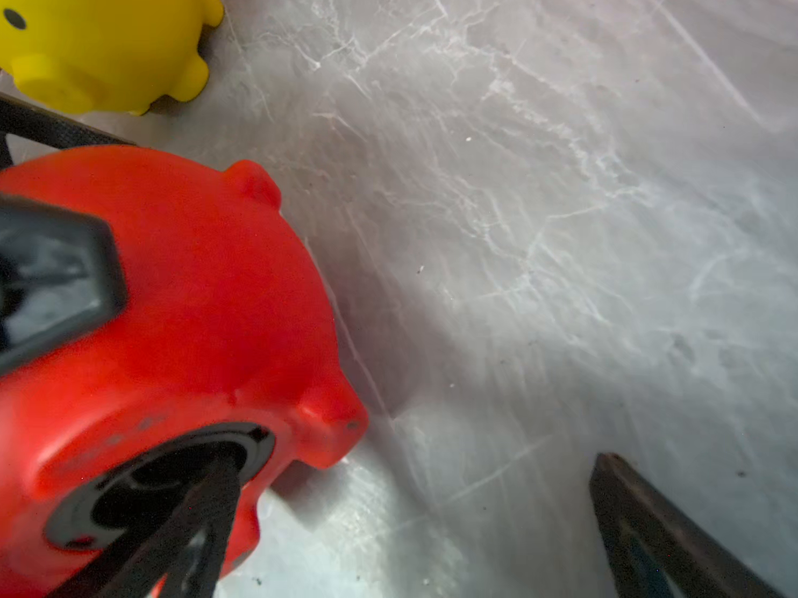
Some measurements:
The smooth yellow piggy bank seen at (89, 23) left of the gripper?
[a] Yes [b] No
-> [a] Yes
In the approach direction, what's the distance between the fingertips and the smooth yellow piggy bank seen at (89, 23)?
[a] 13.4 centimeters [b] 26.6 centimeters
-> [a] 13.4 centimeters
